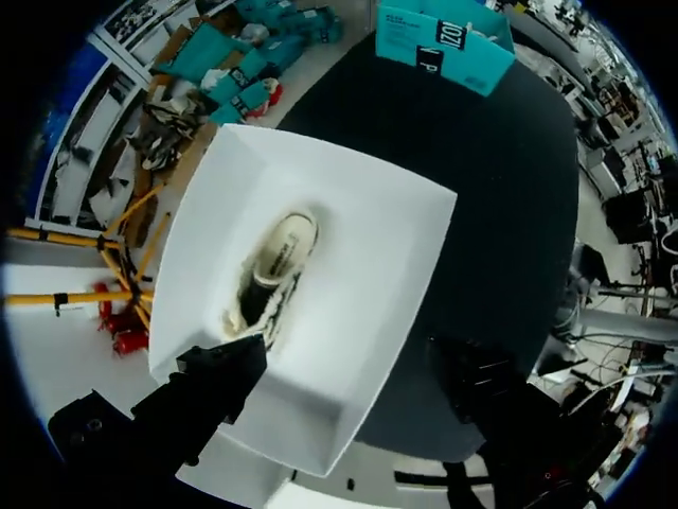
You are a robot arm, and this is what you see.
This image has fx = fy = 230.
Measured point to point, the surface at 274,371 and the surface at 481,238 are 41.9 cm apart.
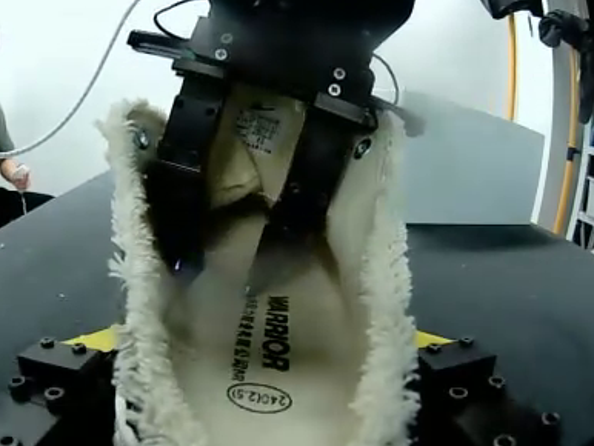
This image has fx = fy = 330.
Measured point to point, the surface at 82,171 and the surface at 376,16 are 170.5 cm apart.
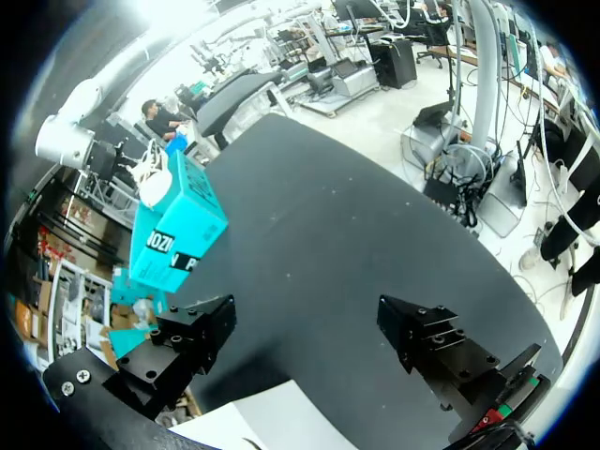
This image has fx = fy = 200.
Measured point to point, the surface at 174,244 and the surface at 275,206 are 26.4 cm apart.
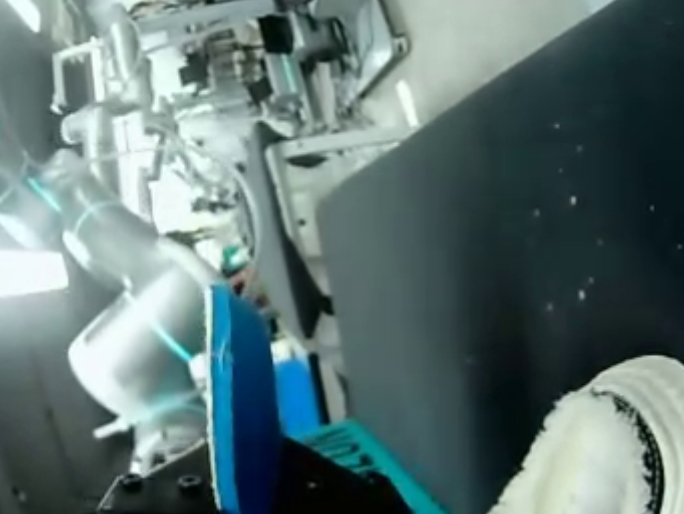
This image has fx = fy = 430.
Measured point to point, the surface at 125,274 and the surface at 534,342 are 37.4 cm apart.
